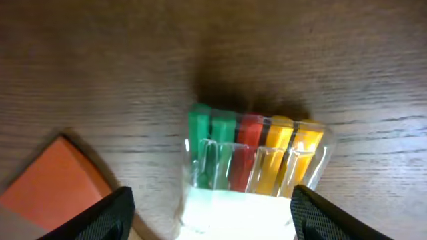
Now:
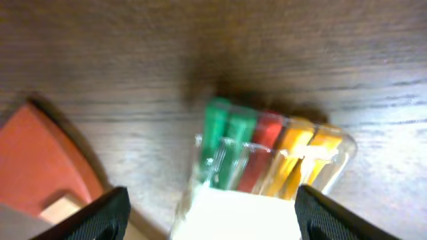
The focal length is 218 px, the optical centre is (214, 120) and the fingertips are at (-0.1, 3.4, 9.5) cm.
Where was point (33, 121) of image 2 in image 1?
[64, 152]
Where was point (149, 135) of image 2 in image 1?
[163, 164]
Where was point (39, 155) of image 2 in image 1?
[67, 181]
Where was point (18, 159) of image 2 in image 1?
[48, 184]
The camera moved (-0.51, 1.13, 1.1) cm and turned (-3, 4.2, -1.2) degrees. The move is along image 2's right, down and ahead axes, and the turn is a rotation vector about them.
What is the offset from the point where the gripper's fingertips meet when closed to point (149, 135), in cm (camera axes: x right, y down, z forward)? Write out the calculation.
Match in image 1: (163, 164)
Lens distortion: small
Without the rotation = (163, 164) rotated by (3, -4.2, 1.2) degrees = (146, 152)
Parallax in y = 152 − 135 = 17 px
Pixels from centre = 152 − 120 = 32 px
Depth = (focal length × move down − pixels from centre × move ahead) / parallax = (218 × 1.13 − 32 × 1.1) / 17 = (246.34 − 35.2) / 17 = 211.14 / 17 = 12.4 cm
Right of the camera = (x − centre x) × depth / focal length = (149 − 214) × 12.4 / 218 = -3.7 cm
Down from the camera = (y − centre y) × depth / focal length = (135 − 120) × 12.4 / 218 = 0.9 cm
Offset = (right, down, depth) − fingertips = (-3.7, 0.9, 12.4) − (-0.1, 3.4, 9.5) = (-3.6, -2.5, 2.9) cm
Would closing now pinch that exact spot? no
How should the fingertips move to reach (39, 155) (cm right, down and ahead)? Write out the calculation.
Match in image 1: (67, 181)
Lens distortion: small, but there's too little parallax to triangulate reliably
Depth by eye ≈ 13.0 cm
Right of the camera ≈ -10.6 cm
Down from the camera ≈ 2.1 cm
Offset = (right, down, depth) − fingertips = (-10.6, 2.1, 13.0) − (-0.1, 3.4, 9.5) = (-10.5, -1.3, 3.5) cm
Would closing now pinch that exact spot? no
